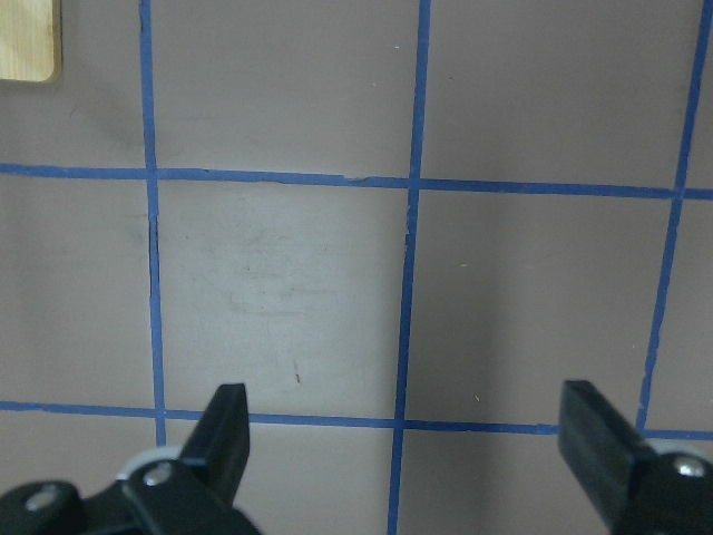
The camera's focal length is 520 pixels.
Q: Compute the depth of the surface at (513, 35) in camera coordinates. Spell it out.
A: forty-four centimetres
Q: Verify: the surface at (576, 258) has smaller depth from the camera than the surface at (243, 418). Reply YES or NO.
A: NO
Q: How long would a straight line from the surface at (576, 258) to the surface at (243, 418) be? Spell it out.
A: forty-one centimetres
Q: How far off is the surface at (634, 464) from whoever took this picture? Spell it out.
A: eleven centimetres
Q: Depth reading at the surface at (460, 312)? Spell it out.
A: forty-nine centimetres
